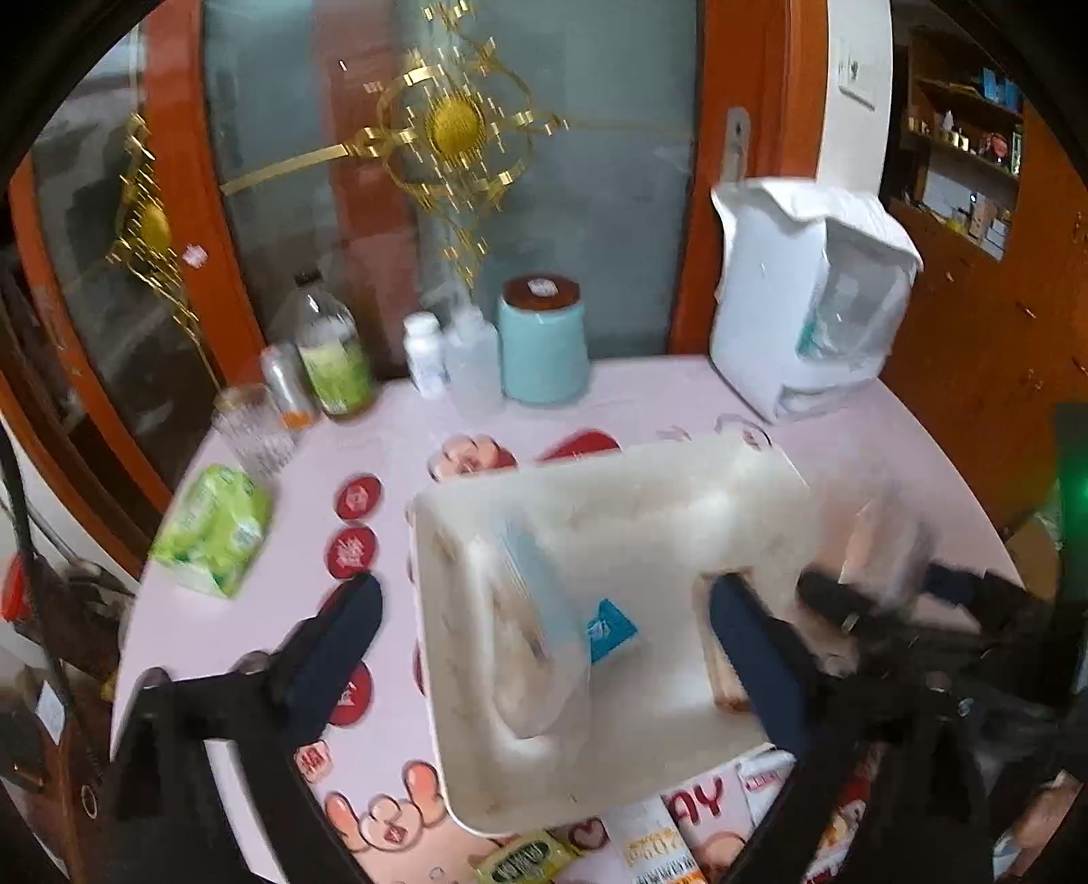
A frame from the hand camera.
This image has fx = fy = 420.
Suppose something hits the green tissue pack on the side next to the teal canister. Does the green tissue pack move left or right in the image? left
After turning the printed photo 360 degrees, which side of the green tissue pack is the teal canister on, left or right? right
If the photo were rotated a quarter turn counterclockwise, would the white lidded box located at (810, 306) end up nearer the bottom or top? top
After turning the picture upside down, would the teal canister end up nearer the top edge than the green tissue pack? no
